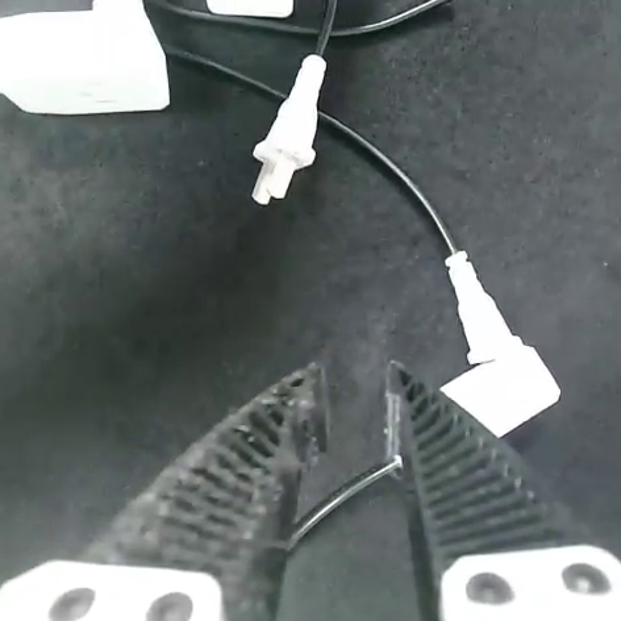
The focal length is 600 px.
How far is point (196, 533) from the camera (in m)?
0.085
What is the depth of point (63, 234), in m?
0.200
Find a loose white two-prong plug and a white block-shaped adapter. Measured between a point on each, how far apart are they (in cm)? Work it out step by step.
Loose white two-prong plug: pixel (287, 132), depth ~ 19.4 cm
White block-shaped adapter: pixel (74, 73), depth ~ 17.6 cm
Offset in the image plane ~ 6.1 cm
Depth offset = 19.4 - 17.6 = 1.8 cm
Straight-line distance = sqrt(offset in the image plane**2 + depth offset**2) = sqrt(6.1**2 + 1.8**2) = 6.4 cm
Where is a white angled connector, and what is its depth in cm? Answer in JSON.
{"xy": [500, 387], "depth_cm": 18.9}
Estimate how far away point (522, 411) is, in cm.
18.9
